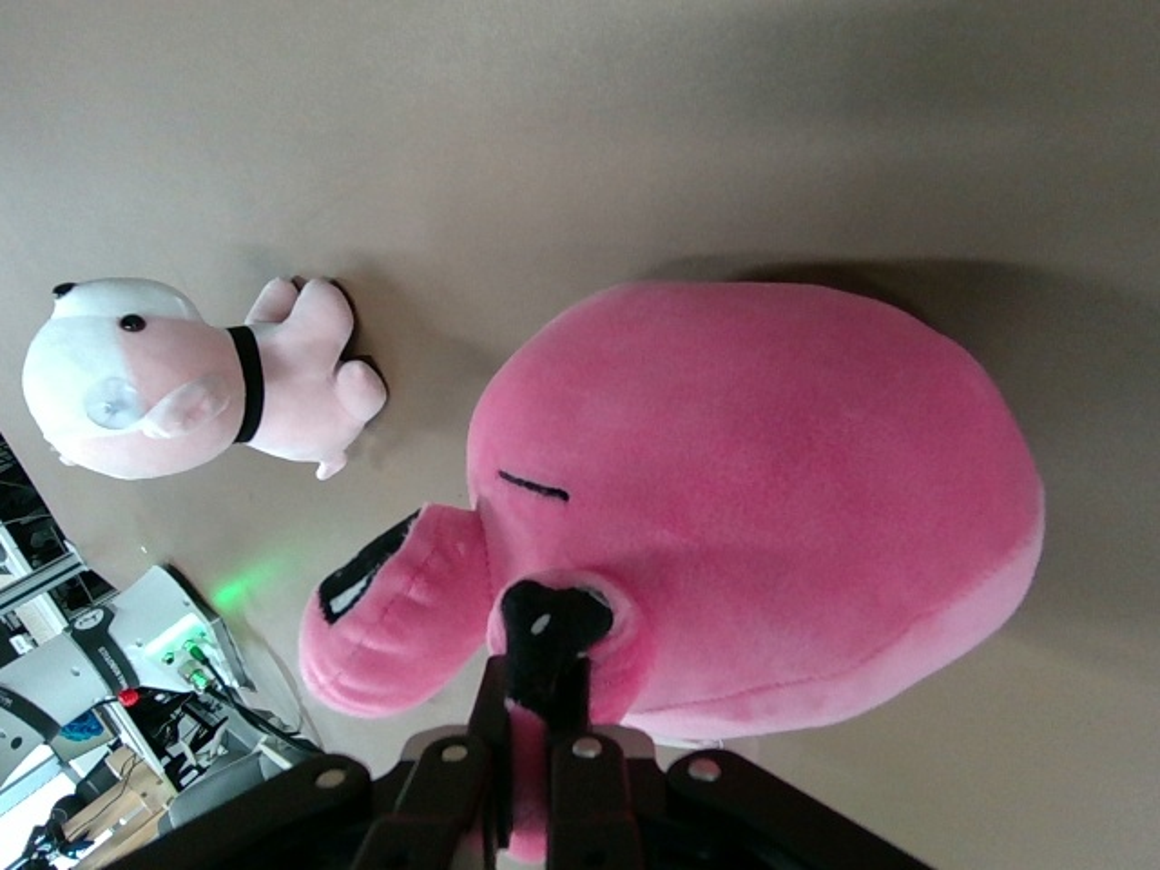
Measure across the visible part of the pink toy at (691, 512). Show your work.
Actual size ~ 17.0 cm
Endpoints: (419, 512), (1043, 512)
Size in the image = 1043 - 419 = 624 px
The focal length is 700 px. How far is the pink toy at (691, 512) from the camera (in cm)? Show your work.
Distance = focal length * actual size / size in the image = 700 * 17.0 / 624 = 19.1 cm
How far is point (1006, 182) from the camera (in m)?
0.211
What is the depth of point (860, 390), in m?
0.186
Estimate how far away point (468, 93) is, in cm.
31.7
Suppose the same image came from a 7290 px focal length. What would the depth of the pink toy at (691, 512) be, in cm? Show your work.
Distance = focal length * actual size / size in the image = 7290 * 17.0 / 624 = 198.6 cm
